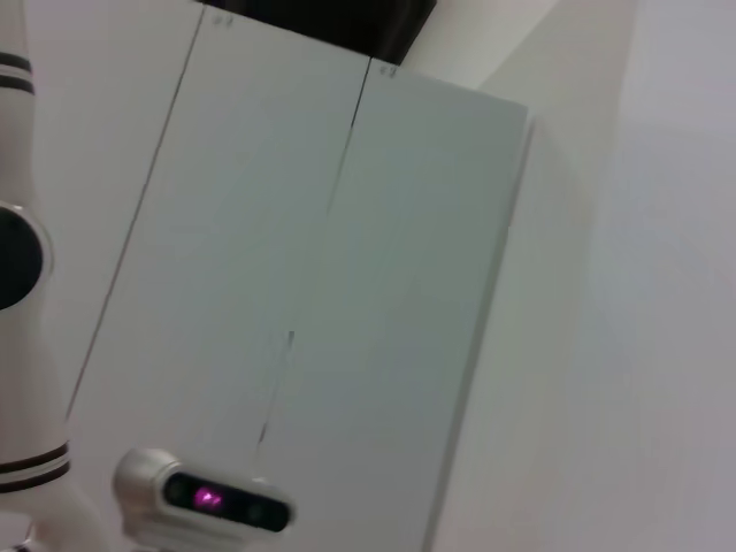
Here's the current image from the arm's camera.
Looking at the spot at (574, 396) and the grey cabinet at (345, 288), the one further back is the grey cabinet at (345, 288).
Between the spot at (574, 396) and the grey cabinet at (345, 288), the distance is 0.56 m.
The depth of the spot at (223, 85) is 1.40 m.
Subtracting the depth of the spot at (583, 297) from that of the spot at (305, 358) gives 0.35 m.
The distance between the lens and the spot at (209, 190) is 1.38 m.
